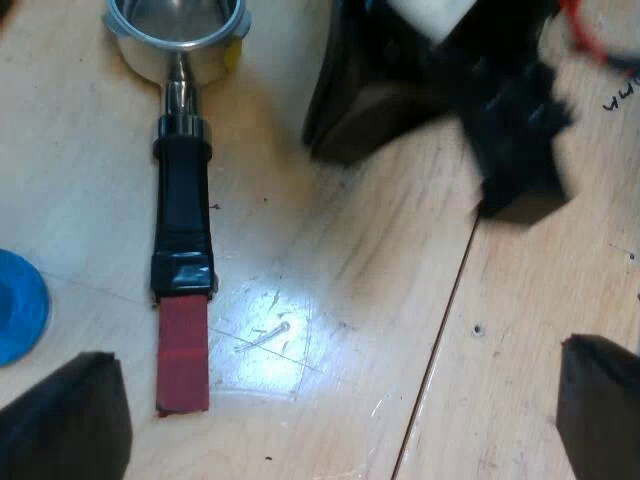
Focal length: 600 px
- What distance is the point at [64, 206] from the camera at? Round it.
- 0.27 m
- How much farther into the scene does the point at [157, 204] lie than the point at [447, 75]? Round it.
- 0.09 m
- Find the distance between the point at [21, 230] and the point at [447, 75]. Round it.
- 0.20 m
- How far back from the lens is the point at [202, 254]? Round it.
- 0.26 m
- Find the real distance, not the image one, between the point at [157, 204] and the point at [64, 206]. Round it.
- 0.05 m
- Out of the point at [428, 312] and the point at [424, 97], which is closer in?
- The point at [424, 97]
